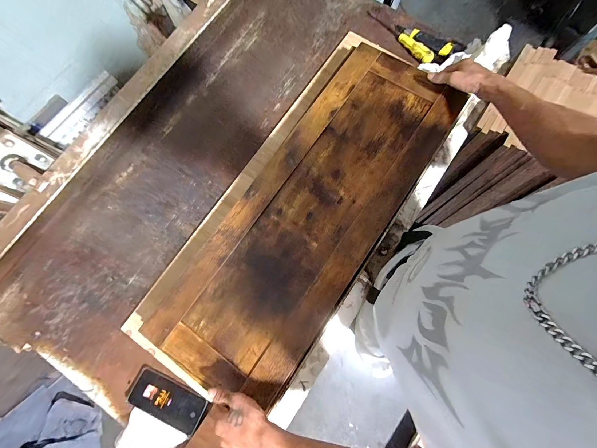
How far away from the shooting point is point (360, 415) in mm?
1377

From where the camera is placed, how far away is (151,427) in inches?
23.51

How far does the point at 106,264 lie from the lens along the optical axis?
0.685m

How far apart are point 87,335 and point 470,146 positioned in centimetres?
108.9

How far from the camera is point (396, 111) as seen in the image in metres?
0.664

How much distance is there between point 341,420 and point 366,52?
156.0 centimetres

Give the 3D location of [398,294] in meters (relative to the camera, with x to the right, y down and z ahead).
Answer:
(0.136, 0.097, 0.377)

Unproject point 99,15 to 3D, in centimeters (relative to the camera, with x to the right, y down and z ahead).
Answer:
(-68.3, -71.5, 94.9)

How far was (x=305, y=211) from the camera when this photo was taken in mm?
615

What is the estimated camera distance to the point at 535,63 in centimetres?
73.9

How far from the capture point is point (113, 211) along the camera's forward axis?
0.715m

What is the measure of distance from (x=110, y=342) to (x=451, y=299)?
2.403ft

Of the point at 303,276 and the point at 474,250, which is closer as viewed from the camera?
the point at 474,250

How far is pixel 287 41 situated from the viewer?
0.829 m

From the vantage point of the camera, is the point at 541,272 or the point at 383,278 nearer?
the point at 541,272

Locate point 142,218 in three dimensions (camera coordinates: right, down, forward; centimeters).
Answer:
(-40.3, -1.4, 71.2)

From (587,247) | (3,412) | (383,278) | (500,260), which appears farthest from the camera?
(3,412)

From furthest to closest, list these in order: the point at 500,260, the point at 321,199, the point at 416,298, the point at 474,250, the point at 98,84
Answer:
the point at 98,84
the point at 321,199
the point at 416,298
the point at 474,250
the point at 500,260

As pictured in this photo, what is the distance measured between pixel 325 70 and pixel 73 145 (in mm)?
703

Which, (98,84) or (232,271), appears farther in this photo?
(98,84)

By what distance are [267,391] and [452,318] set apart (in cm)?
42.9

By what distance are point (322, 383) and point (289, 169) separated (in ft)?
4.080

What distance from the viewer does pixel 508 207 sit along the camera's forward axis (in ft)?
1.008
